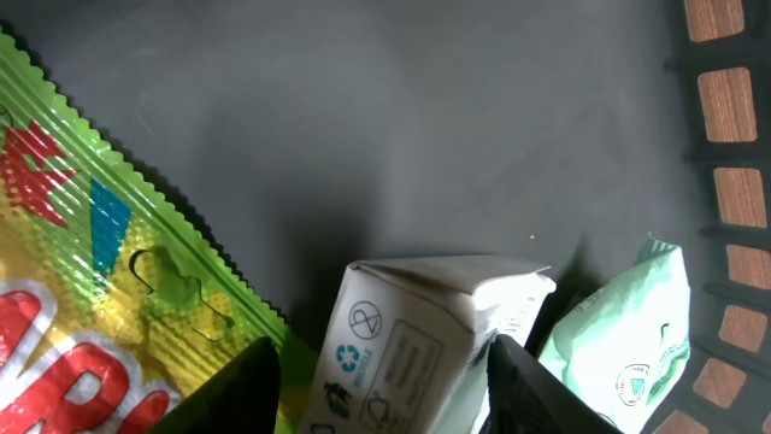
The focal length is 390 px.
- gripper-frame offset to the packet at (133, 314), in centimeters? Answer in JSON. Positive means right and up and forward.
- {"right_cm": -5.4, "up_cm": 1.6, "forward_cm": -0.4}
